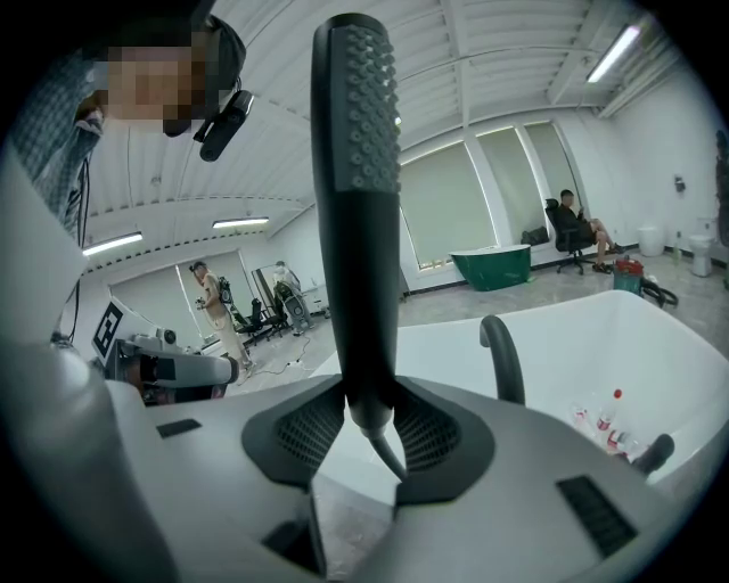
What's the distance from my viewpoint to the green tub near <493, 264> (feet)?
7.2
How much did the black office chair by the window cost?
Can't tell from the photo
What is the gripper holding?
A black handheld shower head
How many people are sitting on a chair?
One
